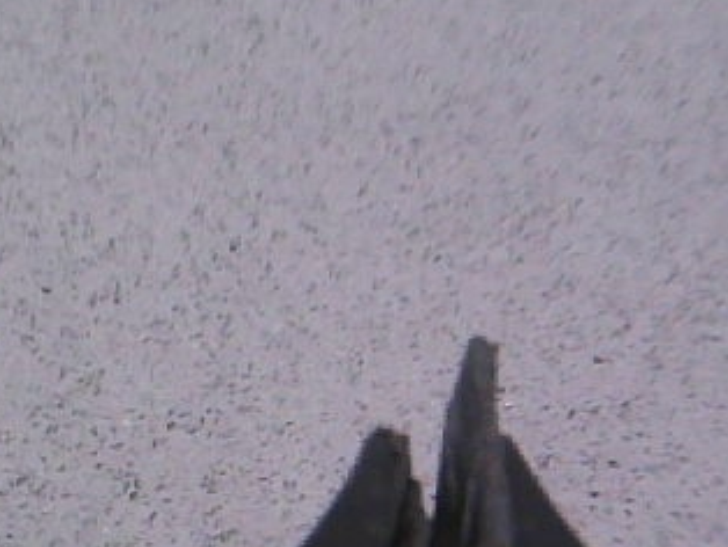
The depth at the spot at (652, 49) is 16.3 inches.
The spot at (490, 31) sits 16.5 inches from the camera.
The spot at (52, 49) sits 16.1 inches from the camera.
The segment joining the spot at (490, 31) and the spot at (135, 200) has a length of 5.8 inches.
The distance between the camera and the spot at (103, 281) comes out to 13.7 inches.
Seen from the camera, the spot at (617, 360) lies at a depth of 13.0 inches.
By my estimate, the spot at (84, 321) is 13.3 inches from the camera.
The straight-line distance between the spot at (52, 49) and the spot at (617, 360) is 8.8 inches.
